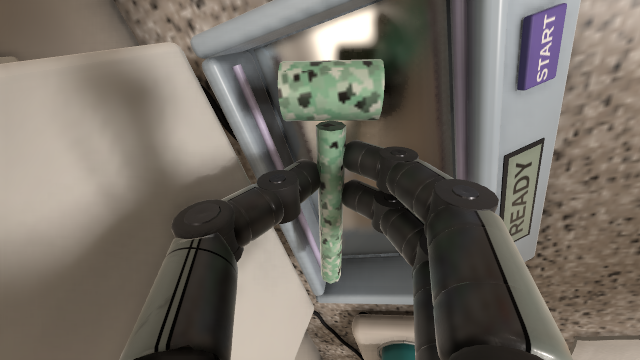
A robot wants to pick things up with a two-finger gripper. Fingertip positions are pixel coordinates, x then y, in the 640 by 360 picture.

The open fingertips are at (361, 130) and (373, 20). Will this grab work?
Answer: Yes

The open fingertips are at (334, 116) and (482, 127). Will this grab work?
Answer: No

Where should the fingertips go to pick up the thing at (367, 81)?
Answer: [[337, 126], [340, 26]]

